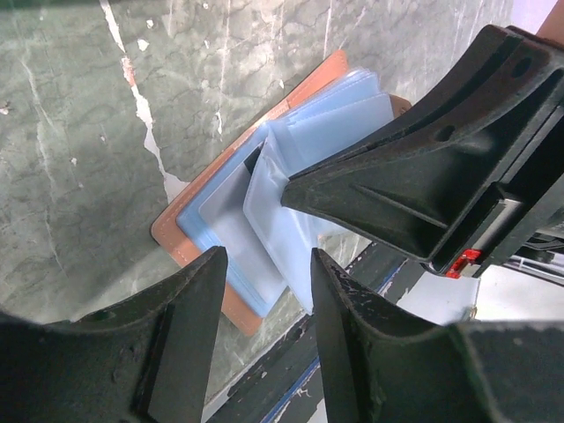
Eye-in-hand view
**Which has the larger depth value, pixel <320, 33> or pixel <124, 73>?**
Pixel <320, 33>.

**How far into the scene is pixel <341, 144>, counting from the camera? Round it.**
Approximately 8 inches.

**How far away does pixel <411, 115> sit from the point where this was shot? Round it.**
Approximately 6 inches.

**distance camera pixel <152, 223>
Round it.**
Approximately 6 inches.

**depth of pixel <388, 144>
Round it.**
Approximately 6 inches.

